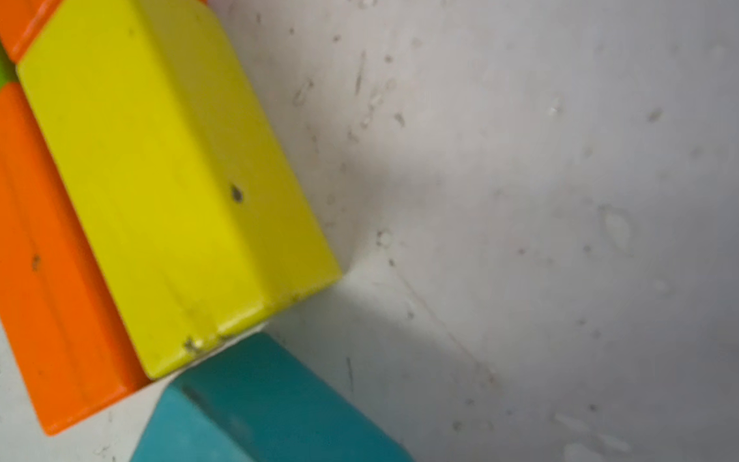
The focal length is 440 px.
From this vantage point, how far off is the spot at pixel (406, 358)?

86 millimetres.

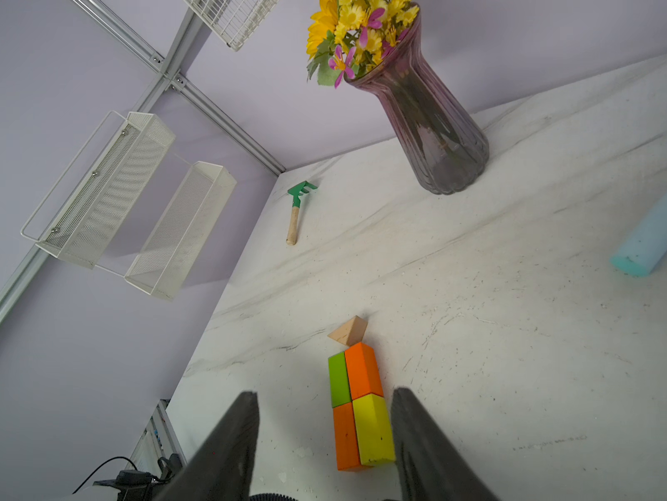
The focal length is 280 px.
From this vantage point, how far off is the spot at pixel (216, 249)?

833 millimetres.

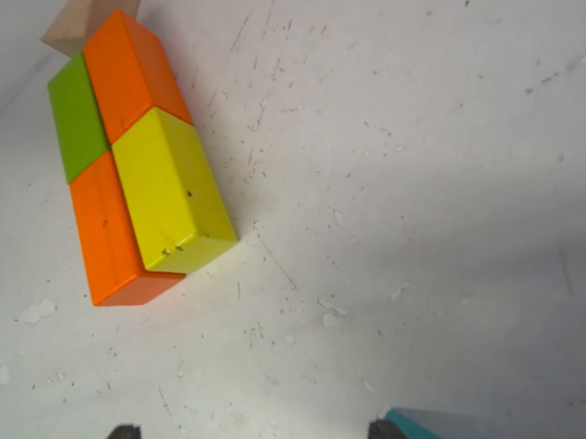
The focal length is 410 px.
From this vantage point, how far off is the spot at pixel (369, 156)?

161 millimetres.

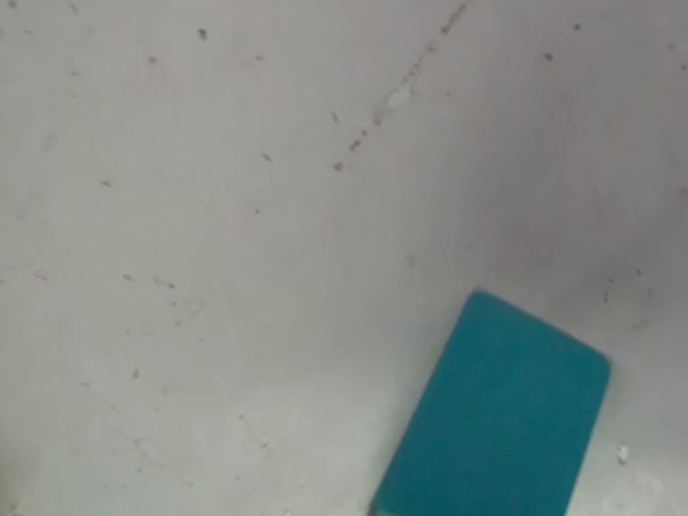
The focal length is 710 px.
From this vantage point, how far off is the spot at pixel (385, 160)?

139 millimetres.

